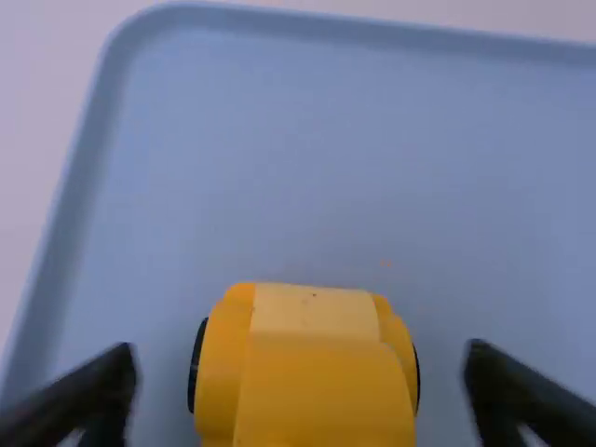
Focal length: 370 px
farther from lens, the spot at <358, 378> or the spot at <364, 281>: the spot at <364, 281>
distance camera to the spot at <293, 56>: 17 centimeters
the spot at <448, 20> to the spot at <293, 56> dist: 9 centimeters
the spot at <571, 177> or the spot at <448, 20> farther away: the spot at <448, 20>
the spot at <490, 200> z distance from camera: 15 centimeters
camera depth of the spot at <373, 389>: 7 centimeters
